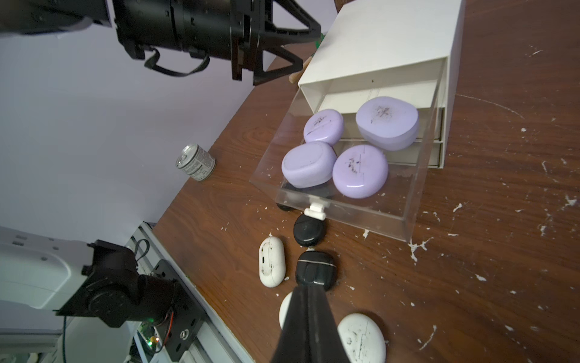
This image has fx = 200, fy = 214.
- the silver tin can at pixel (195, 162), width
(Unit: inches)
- 4.0in
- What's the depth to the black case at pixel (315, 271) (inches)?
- 10.2in
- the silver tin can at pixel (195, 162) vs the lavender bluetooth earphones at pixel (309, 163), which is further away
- the silver tin can
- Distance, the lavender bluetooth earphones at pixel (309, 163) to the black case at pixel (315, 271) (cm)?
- 13.3cm
